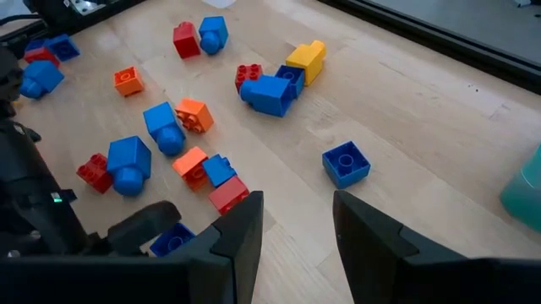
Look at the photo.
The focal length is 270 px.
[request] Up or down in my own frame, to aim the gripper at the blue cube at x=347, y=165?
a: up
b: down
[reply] b: down
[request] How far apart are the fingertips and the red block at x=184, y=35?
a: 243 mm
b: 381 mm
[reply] b: 381 mm
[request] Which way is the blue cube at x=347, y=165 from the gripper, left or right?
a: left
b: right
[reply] b: right
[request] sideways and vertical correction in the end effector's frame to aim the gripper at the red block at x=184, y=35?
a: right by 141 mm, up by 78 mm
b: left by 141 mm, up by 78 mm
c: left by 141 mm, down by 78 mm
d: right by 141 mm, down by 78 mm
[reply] b: left by 141 mm, up by 78 mm
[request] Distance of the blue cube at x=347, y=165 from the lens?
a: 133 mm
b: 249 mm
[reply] b: 249 mm
